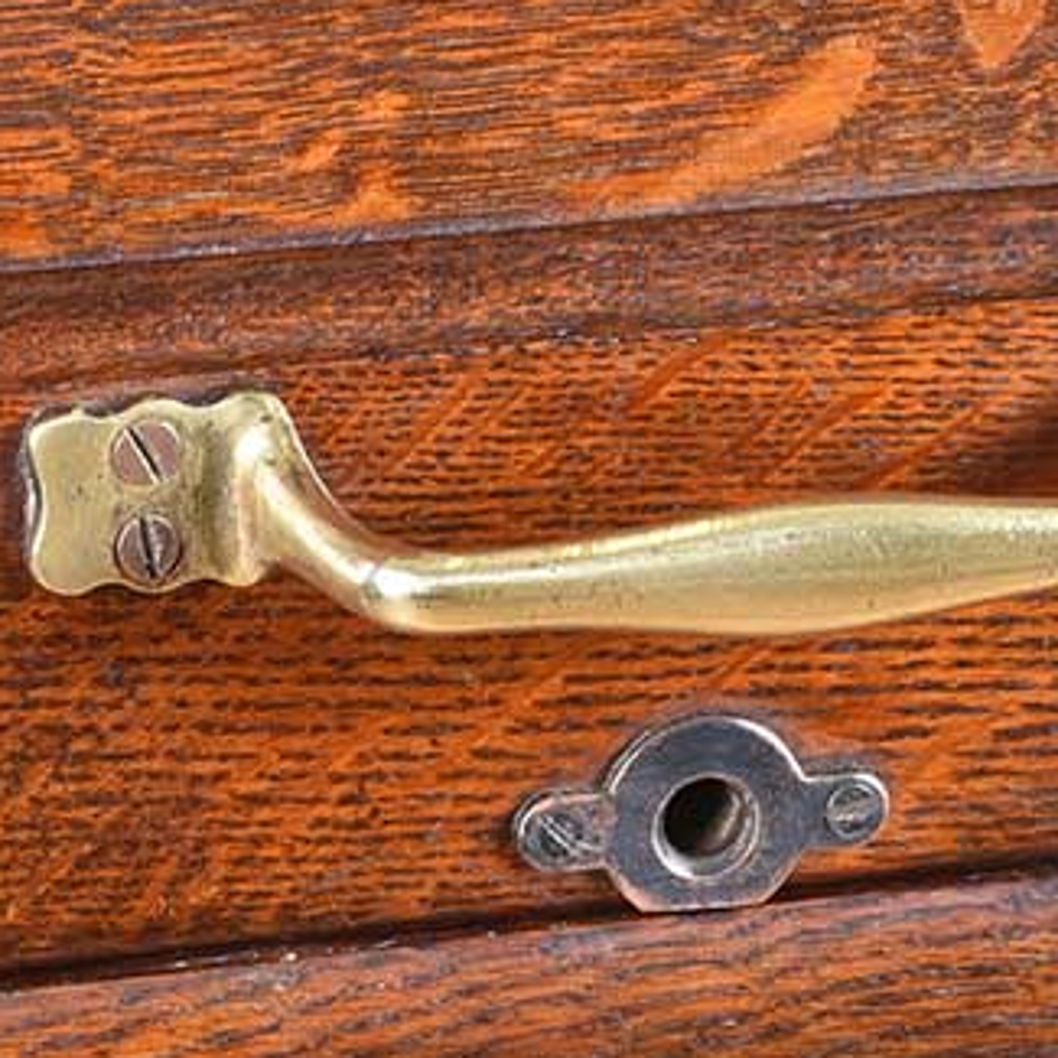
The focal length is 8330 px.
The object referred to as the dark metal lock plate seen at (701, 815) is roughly 4.5 centimetres long.
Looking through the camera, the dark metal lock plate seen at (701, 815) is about 100.2 centimetres away.
